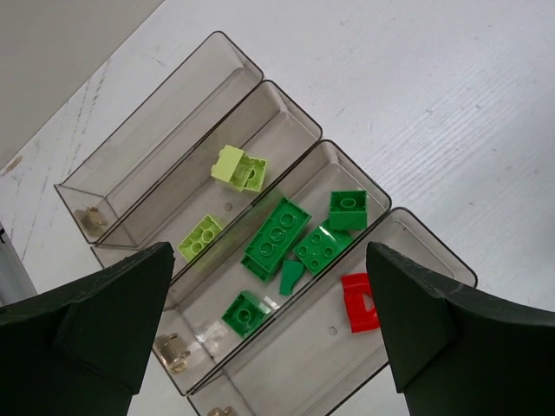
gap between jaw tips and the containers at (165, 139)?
About 28.5 cm.

